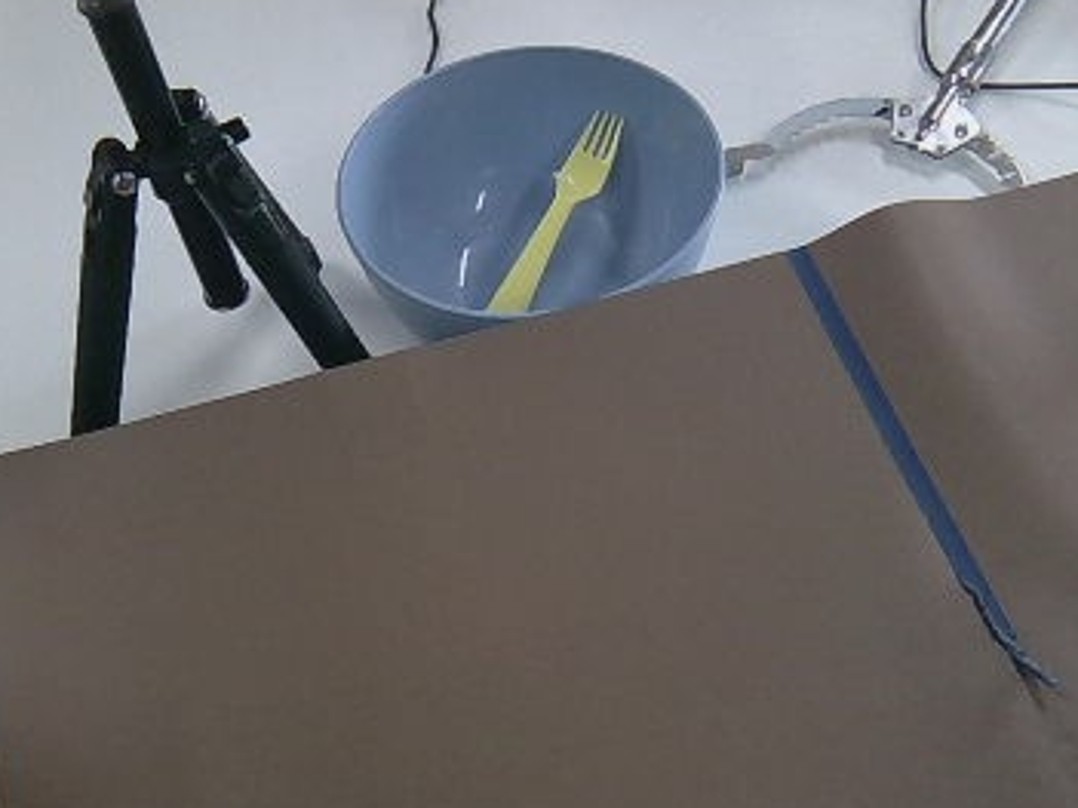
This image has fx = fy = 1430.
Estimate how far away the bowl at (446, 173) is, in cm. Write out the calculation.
Real size ≈ 19.5 cm
Edge pixels: (341, 226), (717, 132)
Size in pixels = √((717 - 341)² + (226 - 132)²) = 388 px
Depth = focal length · real size / size in pixels = 1430 · 19.5 / 388 = 71.9 cm
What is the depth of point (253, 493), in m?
0.618
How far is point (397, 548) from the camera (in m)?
0.597
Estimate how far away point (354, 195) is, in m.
0.718
